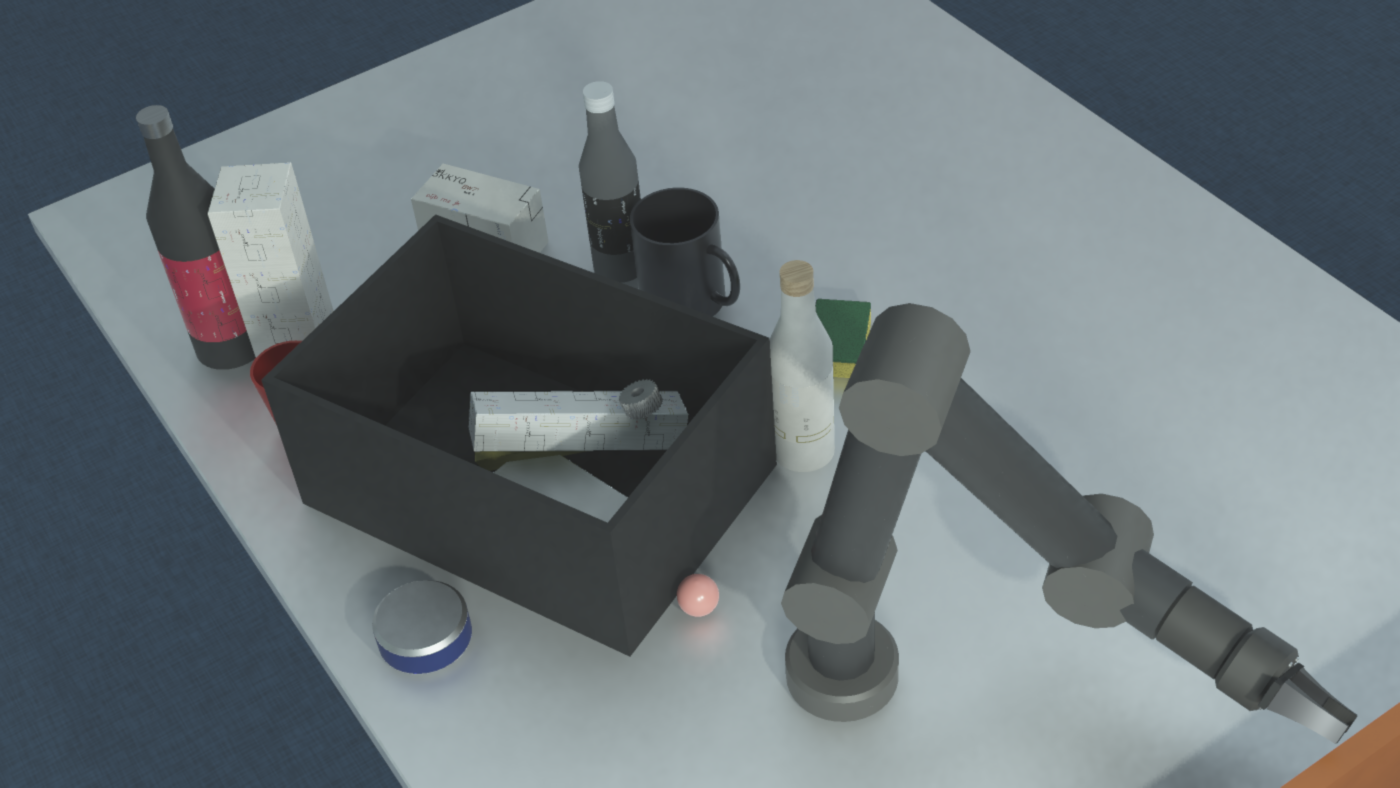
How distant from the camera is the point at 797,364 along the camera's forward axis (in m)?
1.67

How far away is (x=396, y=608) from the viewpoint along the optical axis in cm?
164.0

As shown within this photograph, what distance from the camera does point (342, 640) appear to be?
1.66 m

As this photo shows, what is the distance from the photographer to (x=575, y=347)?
1818 millimetres

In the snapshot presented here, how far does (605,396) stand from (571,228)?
38.0 cm

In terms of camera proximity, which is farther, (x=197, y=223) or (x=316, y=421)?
(x=197, y=223)

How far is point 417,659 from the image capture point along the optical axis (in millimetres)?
1610

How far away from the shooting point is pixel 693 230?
1.94 meters

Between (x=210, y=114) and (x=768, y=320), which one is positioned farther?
(x=210, y=114)

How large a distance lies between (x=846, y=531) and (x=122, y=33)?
9.312 ft

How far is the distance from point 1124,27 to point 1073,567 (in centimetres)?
233.6

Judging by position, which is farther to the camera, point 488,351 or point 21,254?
point 21,254

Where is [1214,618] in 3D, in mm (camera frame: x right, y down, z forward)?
(401, 175, 1435)

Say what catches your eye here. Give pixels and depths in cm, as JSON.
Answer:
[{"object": "mug", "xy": [683, 262], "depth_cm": 186.1}, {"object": "bottle", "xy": [608, 186], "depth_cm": 188.4}]

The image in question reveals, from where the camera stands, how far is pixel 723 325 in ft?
5.49

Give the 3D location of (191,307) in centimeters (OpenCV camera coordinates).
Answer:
(-51.5, -8.8, 186.5)

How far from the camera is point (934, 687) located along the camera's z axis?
5.196 ft

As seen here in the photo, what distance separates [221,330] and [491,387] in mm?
284
